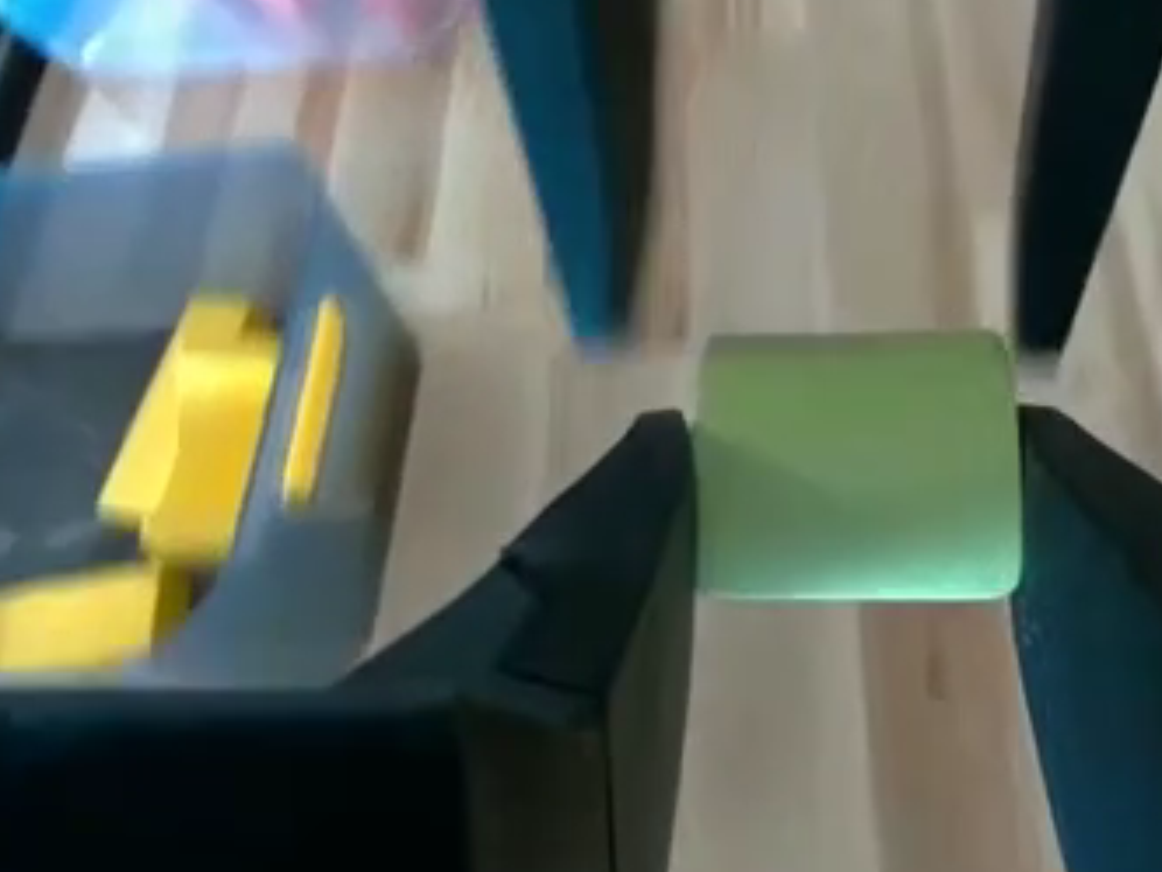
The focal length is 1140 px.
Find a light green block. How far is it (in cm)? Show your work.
Pixel: (859, 425)
Endpoints: (698, 467), (1020, 467)
Apparent size = 1020 − 698 = 322 px
Real size ≈ 2.7 cm
Distance = focal length × real size ÷ apparent size = 1140 × 2.7 ÷ 322 = 9.6 cm
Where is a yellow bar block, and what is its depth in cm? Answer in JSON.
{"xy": [75, 621], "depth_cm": 31.2}
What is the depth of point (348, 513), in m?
0.30
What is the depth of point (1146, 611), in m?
0.07
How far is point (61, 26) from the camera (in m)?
0.43
